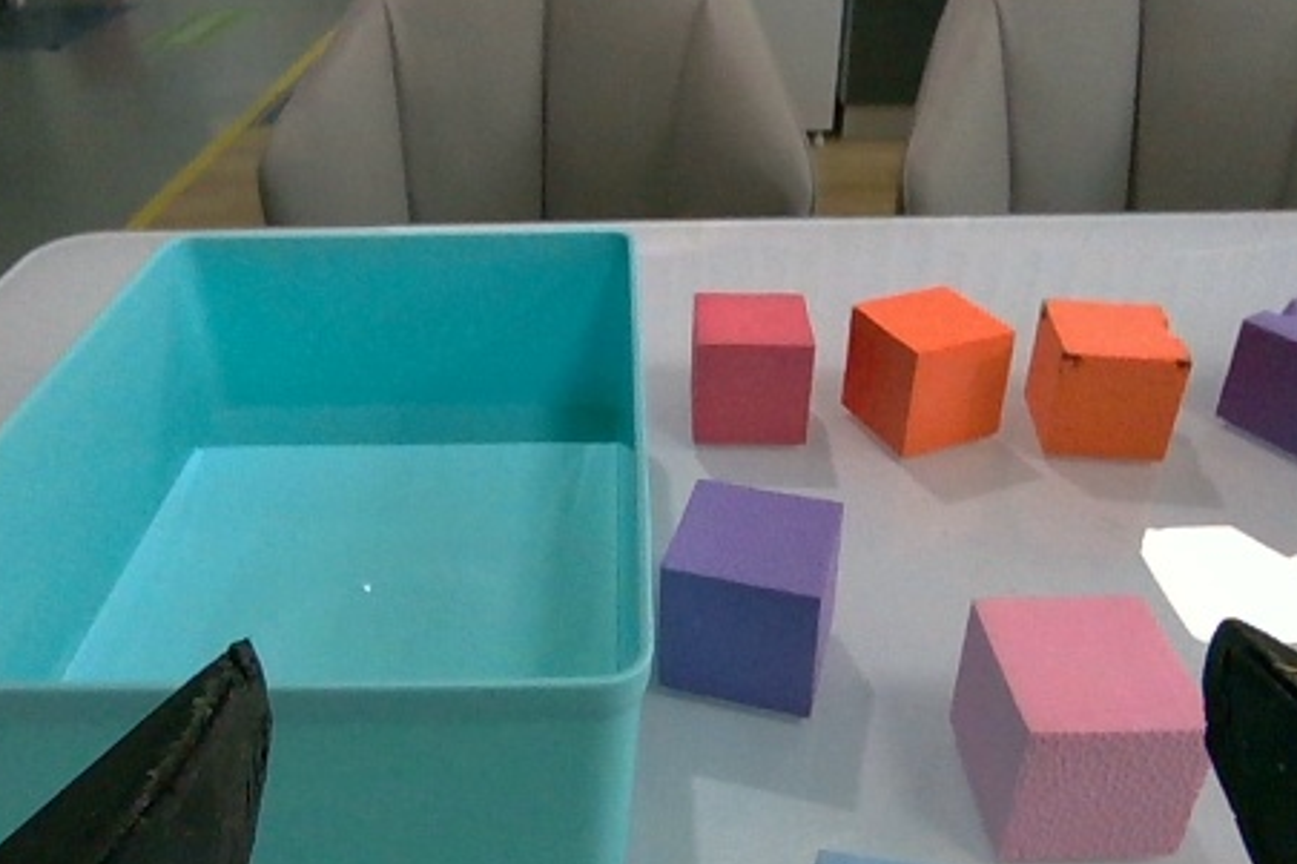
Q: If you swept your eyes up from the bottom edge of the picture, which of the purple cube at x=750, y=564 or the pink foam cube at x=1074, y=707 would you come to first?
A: The pink foam cube
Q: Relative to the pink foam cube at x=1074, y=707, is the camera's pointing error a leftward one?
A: Yes
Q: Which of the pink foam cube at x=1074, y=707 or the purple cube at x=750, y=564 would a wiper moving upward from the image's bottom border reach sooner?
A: The pink foam cube
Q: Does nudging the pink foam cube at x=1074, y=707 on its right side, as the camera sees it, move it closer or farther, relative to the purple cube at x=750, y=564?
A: Closer
